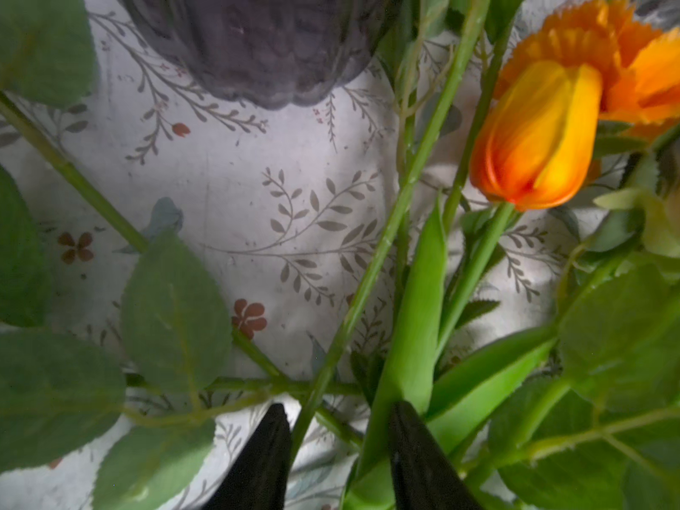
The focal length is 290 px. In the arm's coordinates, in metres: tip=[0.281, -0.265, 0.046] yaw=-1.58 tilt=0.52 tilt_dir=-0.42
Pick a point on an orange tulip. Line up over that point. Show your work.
Orange tulip: at (530, 160)
Going straight down, the gripper lands at: (319, 375)
Offset right in the image ≈ 0.055 m
Offset up in the image ≈ 0.077 m
Image right, in the arm's axes = (cos(yaw), sin(yaw)) = (cos(-1.58), sin(-1.58)) = (-0.009, -1.000)
Image up, in the arm's axes = (-sin(yaw), cos(yaw)) = (1.000, -0.009)
Move = offset right × image right + offset up × image up = 0.055 × (-0.009, -1.000) + 0.077 × (1.000, -0.009) = (0.077, -0.056) m
Goal = tip + move = (0.281, -0.265) + (0.077, -0.056) = (0.358, -0.321) m
Distance to move = √(0.077² + (-0.056)²) = 0.095 m
Lined up to begin with (within 0.02 m)? 0.095 ≥ 0.02, so no
